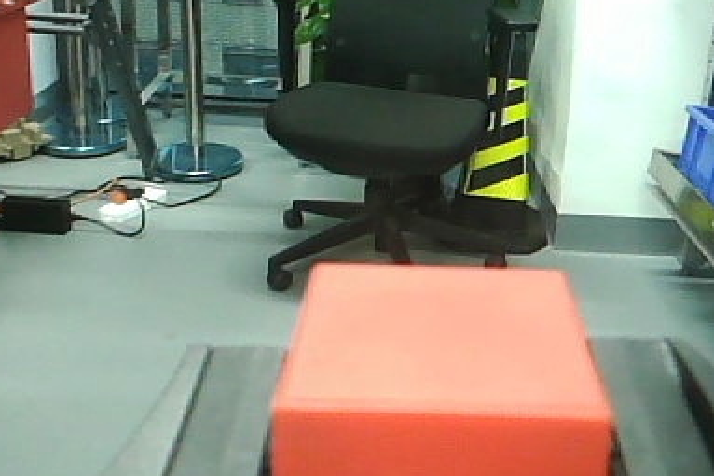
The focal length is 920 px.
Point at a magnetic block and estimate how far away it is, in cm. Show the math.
Position in the image: (444, 411)
Opposite edges: (273, 447), (610, 447)
Apparent size = 610 - 273 = 337 px
Actual size ≈ 3.1 cm
Distance = focal length * actual size / apparent size = 920 * 3.1 / 337 = 8.5 cm
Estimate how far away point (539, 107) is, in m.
2.788
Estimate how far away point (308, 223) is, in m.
2.637
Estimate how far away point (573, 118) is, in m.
2.451
